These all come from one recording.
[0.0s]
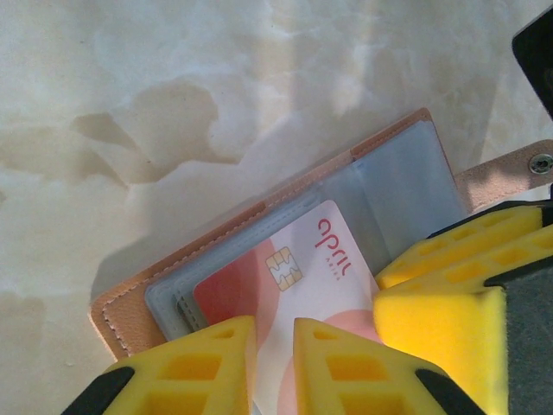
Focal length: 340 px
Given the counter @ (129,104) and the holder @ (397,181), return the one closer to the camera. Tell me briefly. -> The counter is closer.
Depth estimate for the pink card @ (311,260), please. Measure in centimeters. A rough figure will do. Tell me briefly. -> It's 11cm away.
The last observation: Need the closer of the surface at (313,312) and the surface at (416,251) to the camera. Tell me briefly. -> the surface at (313,312)
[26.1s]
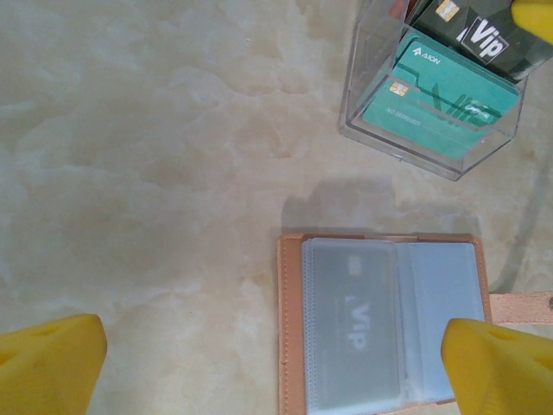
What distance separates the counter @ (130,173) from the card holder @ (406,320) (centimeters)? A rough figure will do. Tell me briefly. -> That's roughly 18cm.
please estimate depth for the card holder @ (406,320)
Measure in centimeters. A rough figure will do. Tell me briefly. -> Close to 21cm.
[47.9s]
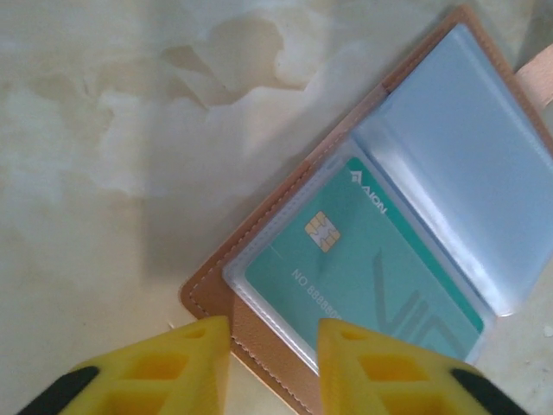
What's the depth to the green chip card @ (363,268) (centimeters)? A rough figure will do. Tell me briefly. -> I'd say 11cm.
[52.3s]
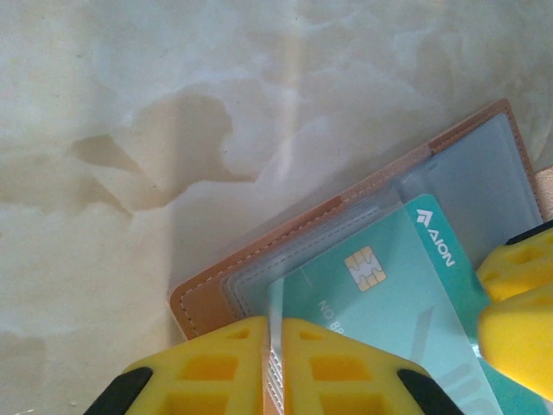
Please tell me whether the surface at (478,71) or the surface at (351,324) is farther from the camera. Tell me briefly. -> The farther one is the surface at (478,71).
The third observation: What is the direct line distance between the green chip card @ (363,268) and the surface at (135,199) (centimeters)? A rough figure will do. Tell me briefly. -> Looks like 7cm.
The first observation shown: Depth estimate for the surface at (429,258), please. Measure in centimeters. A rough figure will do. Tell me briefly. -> The camera is 12cm from the surface at (429,258).
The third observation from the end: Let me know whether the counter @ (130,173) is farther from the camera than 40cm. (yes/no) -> no
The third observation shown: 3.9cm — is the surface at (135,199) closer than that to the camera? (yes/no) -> no
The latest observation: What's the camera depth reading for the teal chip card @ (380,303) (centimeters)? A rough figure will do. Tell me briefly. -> 10cm or so.
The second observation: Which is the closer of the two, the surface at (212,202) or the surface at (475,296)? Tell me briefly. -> The surface at (212,202) is in front.
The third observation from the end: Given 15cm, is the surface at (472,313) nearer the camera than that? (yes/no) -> no
